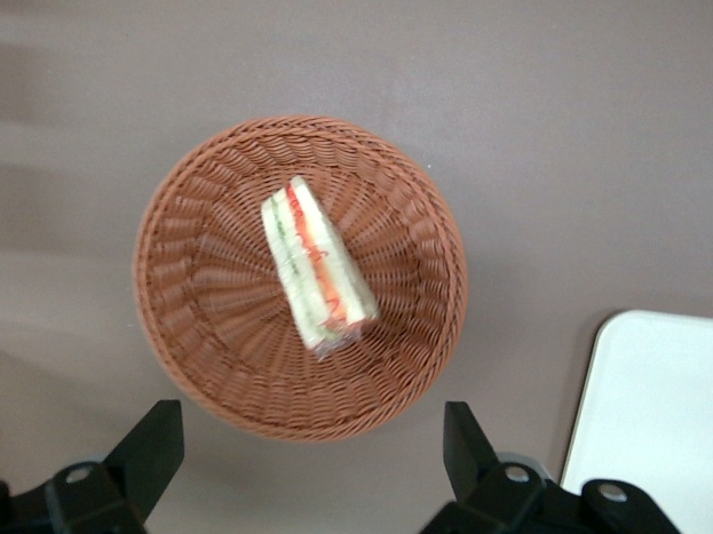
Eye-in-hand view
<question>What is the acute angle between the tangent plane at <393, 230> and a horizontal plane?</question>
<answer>13 degrees</answer>
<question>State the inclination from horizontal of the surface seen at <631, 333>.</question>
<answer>2 degrees</answer>
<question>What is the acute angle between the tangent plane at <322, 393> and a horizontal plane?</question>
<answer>57 degrees</answer>
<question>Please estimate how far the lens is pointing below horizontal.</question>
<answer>79 degrees</answer>
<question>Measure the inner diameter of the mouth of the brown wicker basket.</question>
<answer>27.3 cm</answer>
